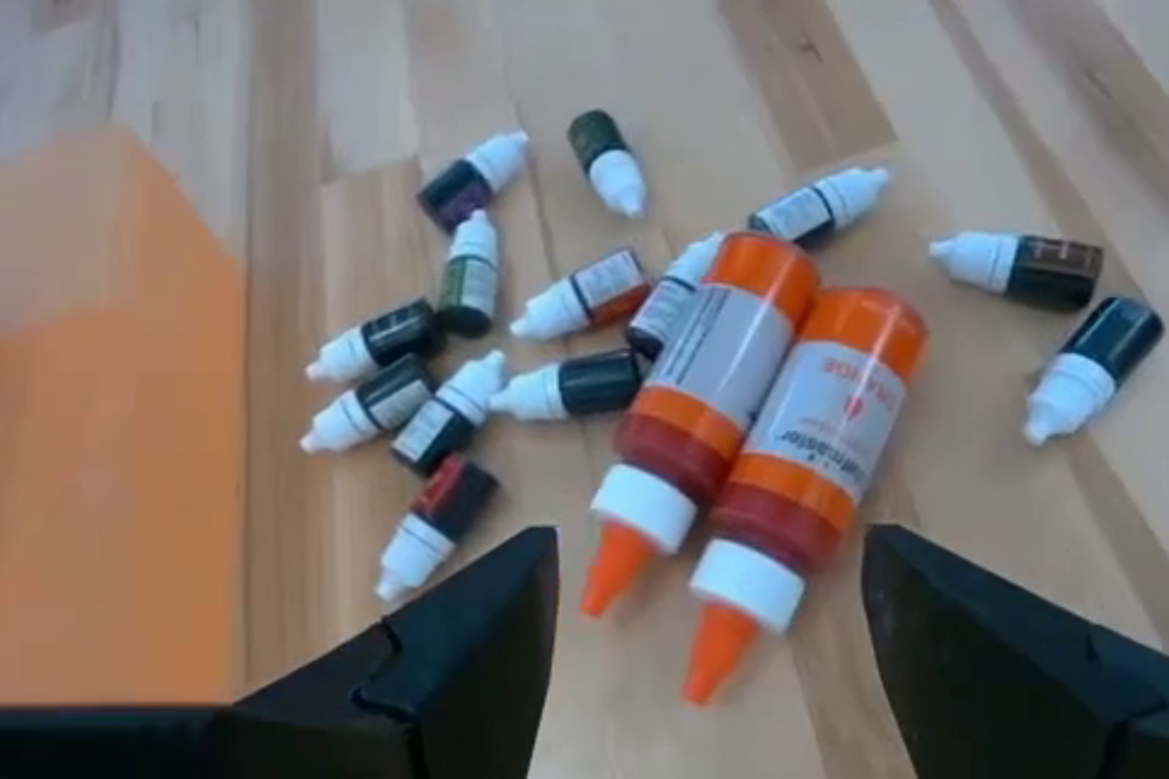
### To find the white cap at column 1078, row 385 in the image after spotting the orange bottle at column 809, row 460, should I look right or left?
right

### In this frame rotated by 180 degrees, is the orange bottle at column 809, row 460 to the left or right of the white cap at column 1078, row 385?
right

